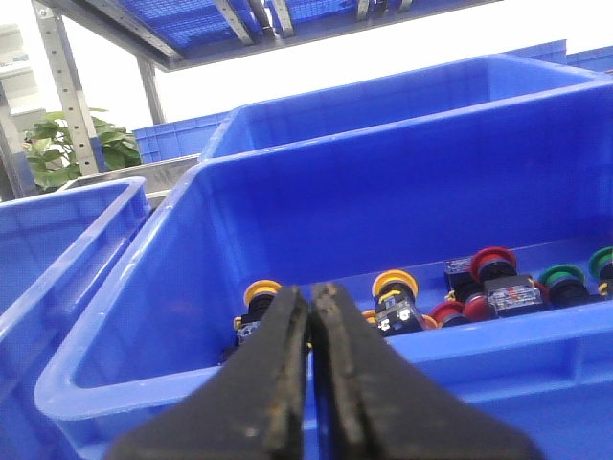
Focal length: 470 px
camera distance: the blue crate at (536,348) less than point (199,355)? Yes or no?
yes
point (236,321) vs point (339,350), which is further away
point (236,321)
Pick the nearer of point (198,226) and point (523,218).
point (198,226)
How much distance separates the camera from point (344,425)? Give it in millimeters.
65
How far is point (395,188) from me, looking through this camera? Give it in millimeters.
478
